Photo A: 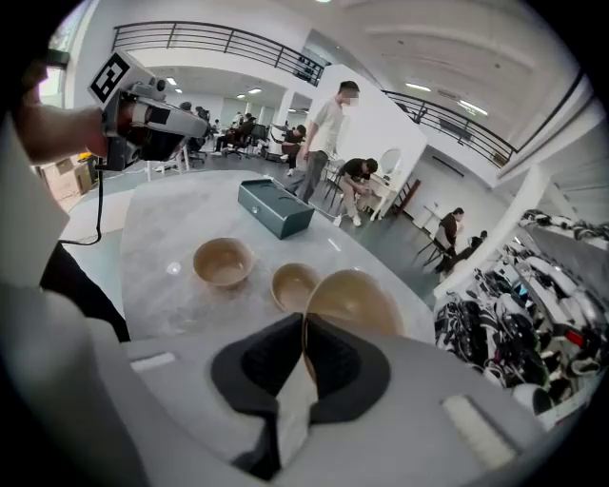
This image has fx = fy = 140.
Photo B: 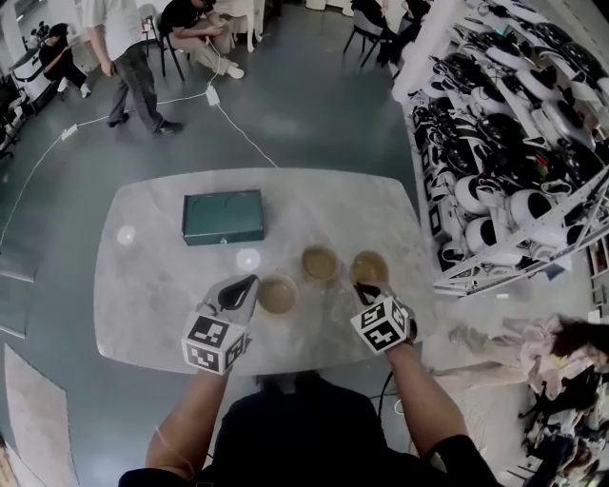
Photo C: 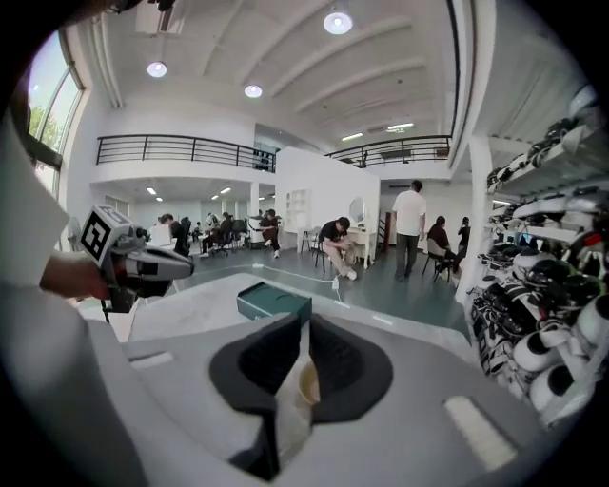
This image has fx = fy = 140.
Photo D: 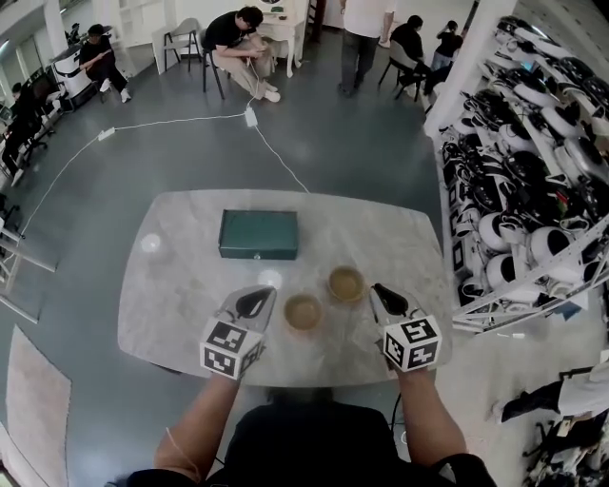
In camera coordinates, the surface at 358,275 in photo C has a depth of 2.7 m.
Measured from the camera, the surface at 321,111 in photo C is 5.5 m away.
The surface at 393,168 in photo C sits 3.8 m from the camera.
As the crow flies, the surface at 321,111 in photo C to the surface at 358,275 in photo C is 7.6 m.
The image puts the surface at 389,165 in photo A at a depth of 2.8 m.
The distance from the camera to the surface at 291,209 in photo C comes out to 4.9 m.
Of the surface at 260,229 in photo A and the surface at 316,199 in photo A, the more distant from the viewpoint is the surface at 316,199 in photo A.
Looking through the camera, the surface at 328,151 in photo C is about 7.5 m away.
